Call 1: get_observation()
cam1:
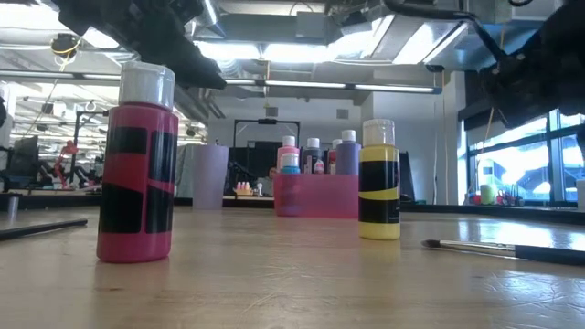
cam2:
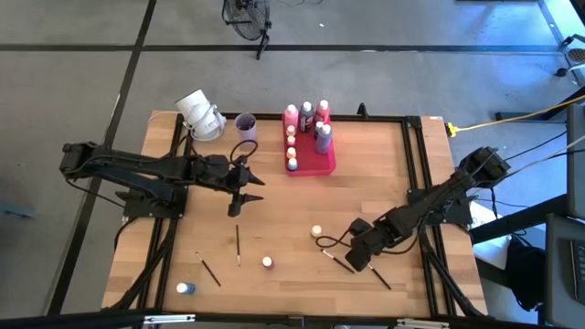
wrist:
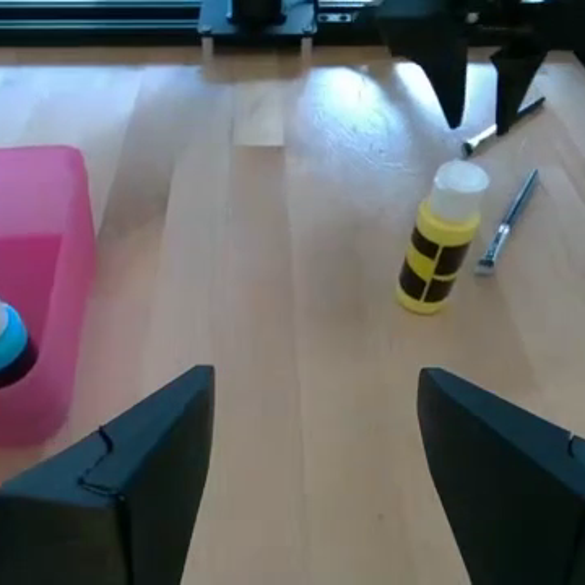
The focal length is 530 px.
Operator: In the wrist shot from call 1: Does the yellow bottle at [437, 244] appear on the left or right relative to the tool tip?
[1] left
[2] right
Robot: 2
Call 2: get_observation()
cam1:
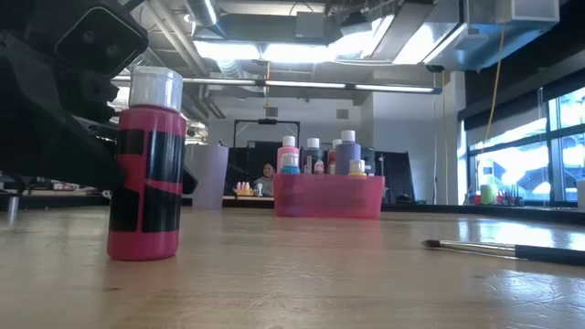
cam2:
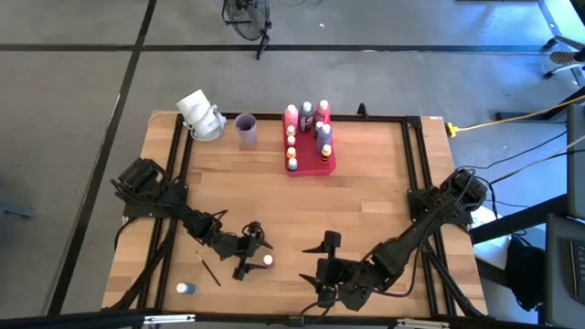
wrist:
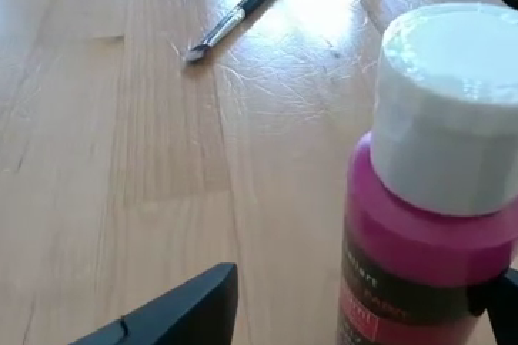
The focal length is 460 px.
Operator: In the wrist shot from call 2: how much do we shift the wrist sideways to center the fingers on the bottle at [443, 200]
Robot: right 0.9 cm
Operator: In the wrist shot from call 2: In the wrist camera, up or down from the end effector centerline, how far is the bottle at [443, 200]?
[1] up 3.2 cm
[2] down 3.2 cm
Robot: 1
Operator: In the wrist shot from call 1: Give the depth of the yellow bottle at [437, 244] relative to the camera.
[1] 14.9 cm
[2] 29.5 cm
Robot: 2
